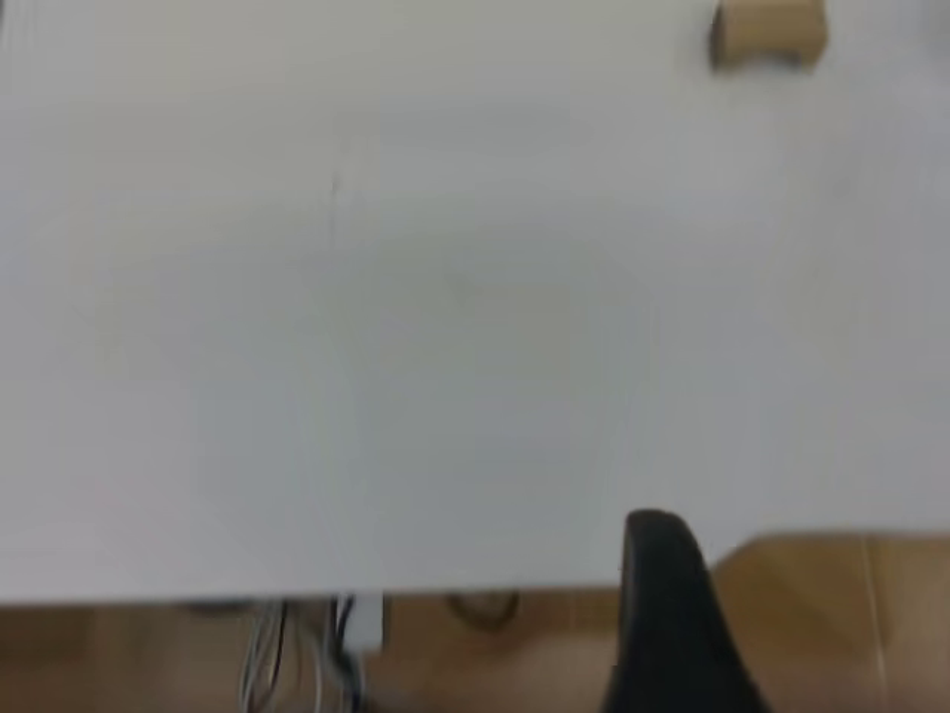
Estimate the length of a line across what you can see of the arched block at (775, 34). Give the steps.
Real span ≈ 6.2 cm
Endpoints: (710, 34), (827, 34)
Span in pixels = 827 − 710 = 117 px
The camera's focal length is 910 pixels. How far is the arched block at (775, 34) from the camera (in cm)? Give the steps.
Distance from the camera = focal length × real span ÷ span in pixels = 910 × 6.2 ÷ 117 = 48.2 cm
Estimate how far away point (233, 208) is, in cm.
50.3
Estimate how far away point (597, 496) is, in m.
0.450
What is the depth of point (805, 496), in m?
0.446
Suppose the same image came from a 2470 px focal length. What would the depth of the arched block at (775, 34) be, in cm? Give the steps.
Distance from the camera = focal length × real span ÷ span in pixels = 2470 × 6.2 ÷ 117 = 130.9 cm
